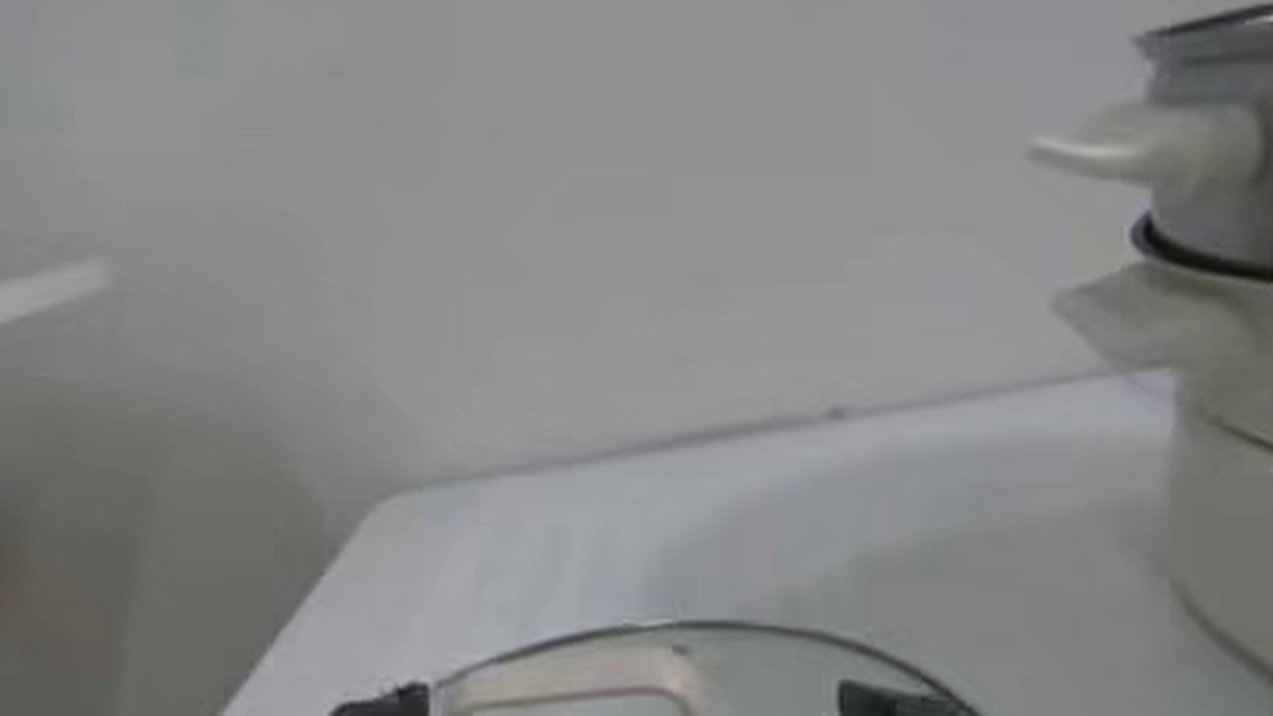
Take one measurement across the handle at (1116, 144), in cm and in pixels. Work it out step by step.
Real size ~ 7.3 cm
Edge pixels: (1034, 142), (1262, 149)
Apparent size = sqrt((1262 - 1034)**2 + (149 - 142)**2) = 228 px
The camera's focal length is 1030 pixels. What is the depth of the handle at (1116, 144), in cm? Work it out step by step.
Depth = focal length * real size / apparent size = 1030 * 7.3 / 228 = 33.0 cm
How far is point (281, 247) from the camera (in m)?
0.71
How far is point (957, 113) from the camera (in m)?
0.64
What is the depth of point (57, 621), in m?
0.82
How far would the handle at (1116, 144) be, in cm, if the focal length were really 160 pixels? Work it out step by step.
Depth = focal length * real size / apparent size = 160 * 7.3 / 228 = 5.1 cm
